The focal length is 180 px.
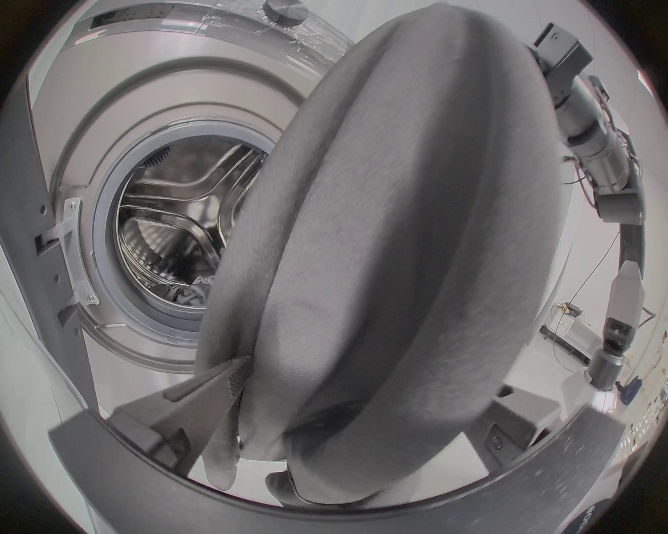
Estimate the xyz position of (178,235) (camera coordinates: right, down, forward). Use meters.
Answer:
(-0.421, -0.083, 0.394)

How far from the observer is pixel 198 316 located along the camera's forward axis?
27.3 centimetres

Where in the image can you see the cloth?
[389, 242]

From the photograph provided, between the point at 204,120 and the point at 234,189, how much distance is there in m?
0.314

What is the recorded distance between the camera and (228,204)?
42.3cm

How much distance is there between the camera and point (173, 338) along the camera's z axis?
20.6 centimetres

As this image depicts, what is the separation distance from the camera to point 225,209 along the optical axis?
42.2 cm

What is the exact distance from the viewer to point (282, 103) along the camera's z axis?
17.4 centimetres

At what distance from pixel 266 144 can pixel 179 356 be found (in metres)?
0.343

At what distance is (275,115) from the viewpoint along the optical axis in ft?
0.590

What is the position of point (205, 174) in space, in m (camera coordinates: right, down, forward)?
(-0.310, -0.222, 0.351)

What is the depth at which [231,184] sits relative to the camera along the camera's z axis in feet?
1.335

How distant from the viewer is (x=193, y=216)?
0.378 metres
